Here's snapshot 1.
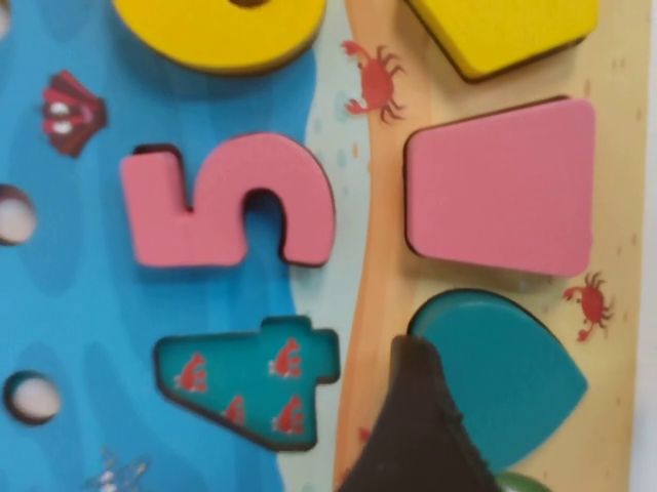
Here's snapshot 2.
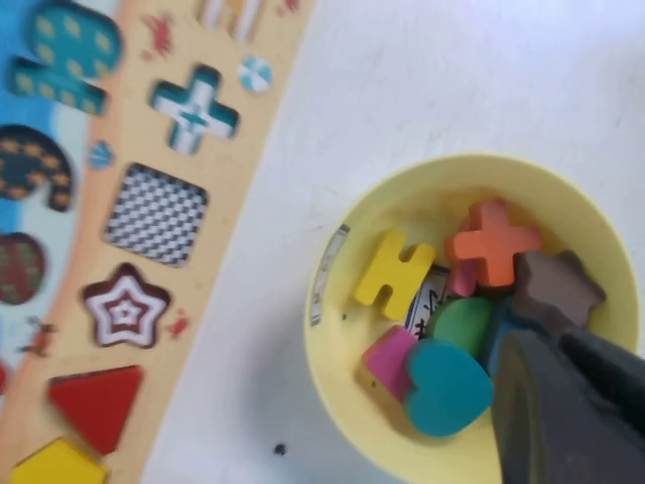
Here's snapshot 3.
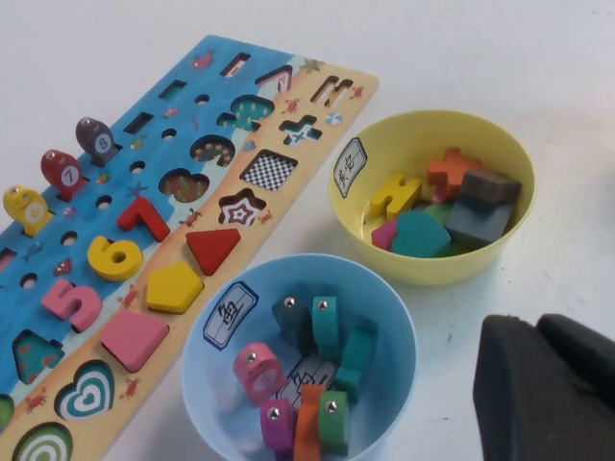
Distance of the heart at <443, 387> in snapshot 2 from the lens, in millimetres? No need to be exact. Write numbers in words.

two hundred thirty-two millimetres

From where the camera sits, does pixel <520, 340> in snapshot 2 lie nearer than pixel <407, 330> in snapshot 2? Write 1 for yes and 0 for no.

1

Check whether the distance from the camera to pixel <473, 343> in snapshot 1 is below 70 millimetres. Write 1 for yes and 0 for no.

0

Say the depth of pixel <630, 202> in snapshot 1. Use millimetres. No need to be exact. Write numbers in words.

one hundred twenty-one millimetres

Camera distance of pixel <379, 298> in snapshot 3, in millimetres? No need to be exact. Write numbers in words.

two hundred ninety-nine millimetres

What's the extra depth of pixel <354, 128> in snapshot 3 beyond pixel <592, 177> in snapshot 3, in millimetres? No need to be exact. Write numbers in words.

sixty-seven millimetres

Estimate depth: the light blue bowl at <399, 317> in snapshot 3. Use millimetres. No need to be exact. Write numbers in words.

two hundred eighty-seven millimetres

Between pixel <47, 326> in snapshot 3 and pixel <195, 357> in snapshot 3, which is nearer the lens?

pixel <195, 357> in snapshot 3

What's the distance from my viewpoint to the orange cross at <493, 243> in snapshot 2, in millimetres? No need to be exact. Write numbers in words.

two hundred thirty-four millimetres

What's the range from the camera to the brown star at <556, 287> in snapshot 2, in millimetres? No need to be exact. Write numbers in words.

two hundred twenty-six millimetres

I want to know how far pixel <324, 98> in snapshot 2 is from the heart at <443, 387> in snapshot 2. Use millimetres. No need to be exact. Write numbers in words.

one hundred twenty-three millimetres

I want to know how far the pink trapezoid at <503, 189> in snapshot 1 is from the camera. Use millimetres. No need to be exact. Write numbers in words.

one hundred thirteen millimetres

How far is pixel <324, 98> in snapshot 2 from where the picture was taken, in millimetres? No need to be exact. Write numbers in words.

two hundred forty-eight millimetres

